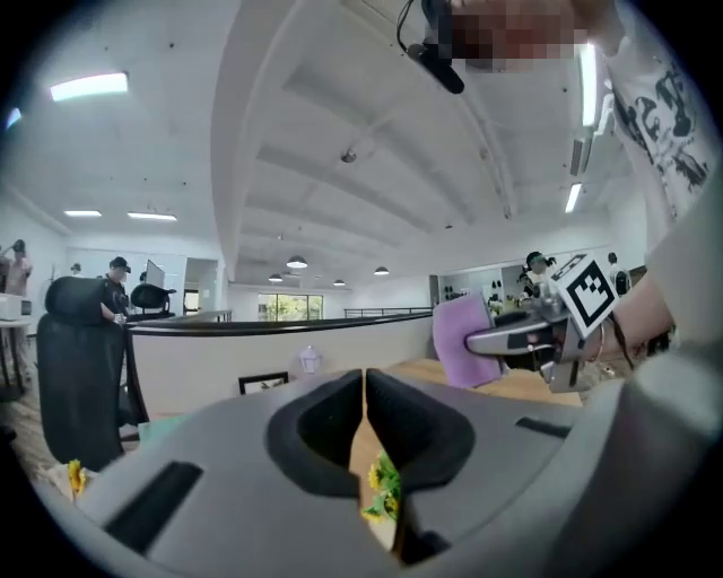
In camera coordinates, the point at (453,176) has a depth of 2.96m.
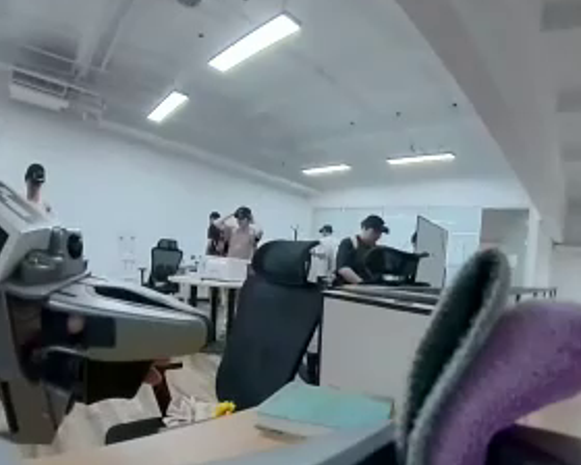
In camera coordinates, the point at (279,256) has a depth of 1.17m.
